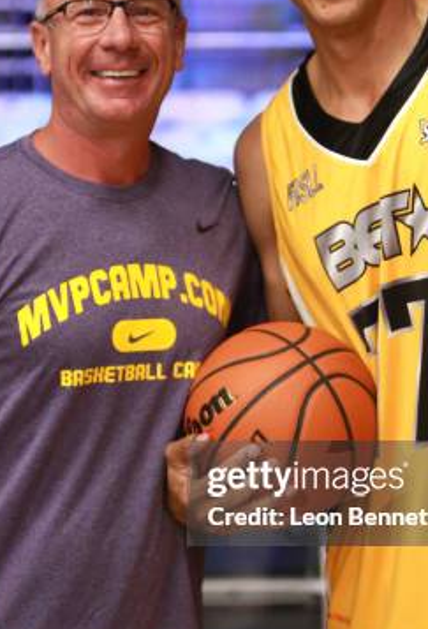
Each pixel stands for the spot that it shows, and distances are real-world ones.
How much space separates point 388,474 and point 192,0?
28.4 feet

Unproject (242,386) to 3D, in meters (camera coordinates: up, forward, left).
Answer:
(-0.10, 2.04, -0.04)

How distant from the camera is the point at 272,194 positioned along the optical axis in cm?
234

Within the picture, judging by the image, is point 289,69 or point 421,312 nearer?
point 421,312

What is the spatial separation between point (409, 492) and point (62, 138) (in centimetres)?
73

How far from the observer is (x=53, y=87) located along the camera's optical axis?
2212mm

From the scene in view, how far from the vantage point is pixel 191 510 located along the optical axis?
2077mm

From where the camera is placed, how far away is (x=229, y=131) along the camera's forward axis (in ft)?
29.6

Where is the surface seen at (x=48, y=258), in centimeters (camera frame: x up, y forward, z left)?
(8, 209, 24)

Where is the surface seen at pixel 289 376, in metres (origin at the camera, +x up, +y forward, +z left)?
(-0.09, 2.06, -0.11)

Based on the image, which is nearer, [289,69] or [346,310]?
[346,310]

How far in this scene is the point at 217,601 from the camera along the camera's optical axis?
6207 mm

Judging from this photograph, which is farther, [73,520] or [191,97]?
[191,97]

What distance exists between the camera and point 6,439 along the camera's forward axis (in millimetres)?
2089

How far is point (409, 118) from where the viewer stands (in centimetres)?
218

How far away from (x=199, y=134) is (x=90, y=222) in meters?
6.90

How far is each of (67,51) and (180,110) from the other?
23.4 feet

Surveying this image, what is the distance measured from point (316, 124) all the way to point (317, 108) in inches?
1.3

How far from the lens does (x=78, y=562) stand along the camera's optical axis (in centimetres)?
207

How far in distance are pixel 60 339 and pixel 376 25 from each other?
0.70 meters

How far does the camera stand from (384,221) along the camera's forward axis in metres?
2.15
